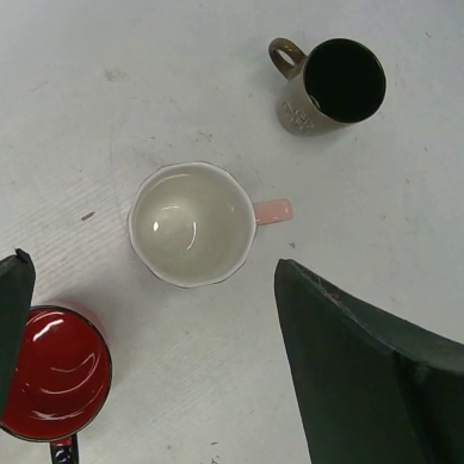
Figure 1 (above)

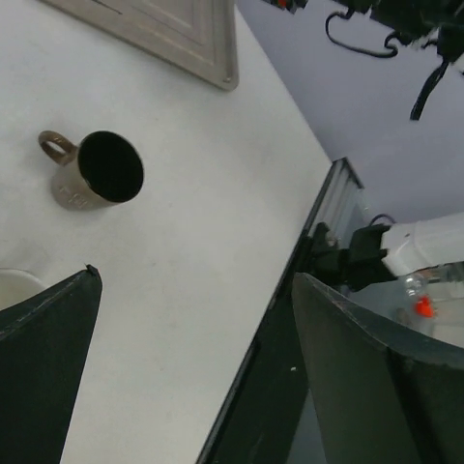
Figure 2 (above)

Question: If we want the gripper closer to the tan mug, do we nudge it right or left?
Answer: left

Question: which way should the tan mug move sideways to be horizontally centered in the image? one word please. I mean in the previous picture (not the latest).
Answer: left

